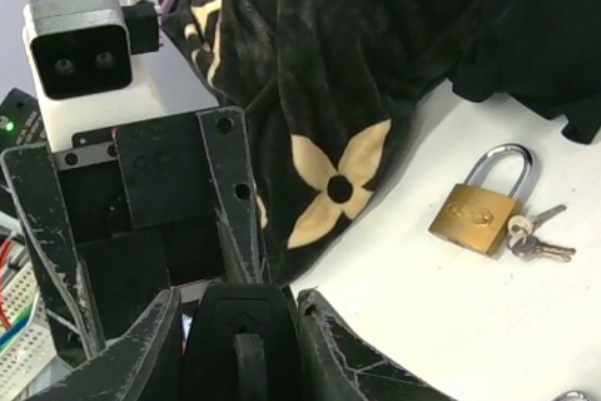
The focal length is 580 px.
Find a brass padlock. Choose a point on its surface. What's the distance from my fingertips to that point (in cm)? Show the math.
Where the fingertips would meet: pixel (243, 300), depth ≈ 14.9 cm
Brass padlock: pixel (474, 217), depth ≈ 48.3 cm
Forward = object depth − fingertip depth = 48.3 − 14.9 = 33.4 cm
Right of the fingertips ≈ 18.8 cm
Down from the fingertips ≈ -3.1 cm
Straight-line distance = √(forward² + right² + down²) = √(33.4² + 18.8² + (-3.1)²) = 38.5 cm
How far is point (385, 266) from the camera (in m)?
0.553
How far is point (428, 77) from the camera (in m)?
0.588
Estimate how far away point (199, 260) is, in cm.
29.0
